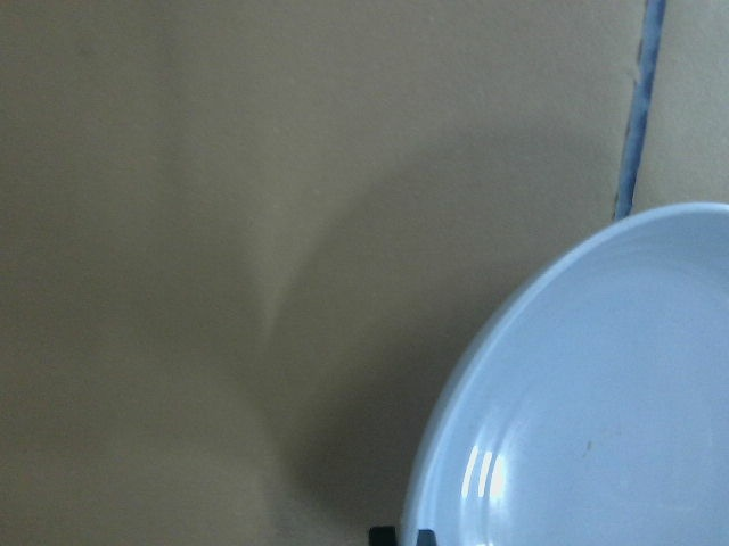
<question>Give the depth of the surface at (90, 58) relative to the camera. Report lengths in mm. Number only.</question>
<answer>140</answer>
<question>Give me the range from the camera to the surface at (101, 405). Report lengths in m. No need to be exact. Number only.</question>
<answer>0.15</answer>
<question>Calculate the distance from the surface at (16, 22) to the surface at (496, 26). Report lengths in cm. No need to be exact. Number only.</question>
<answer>14</answer>
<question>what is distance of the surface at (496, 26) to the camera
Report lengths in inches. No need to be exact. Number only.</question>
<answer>7</answer>
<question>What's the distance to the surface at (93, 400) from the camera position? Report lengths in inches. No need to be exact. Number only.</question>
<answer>6</answer>
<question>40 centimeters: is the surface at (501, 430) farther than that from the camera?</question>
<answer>no</answer>
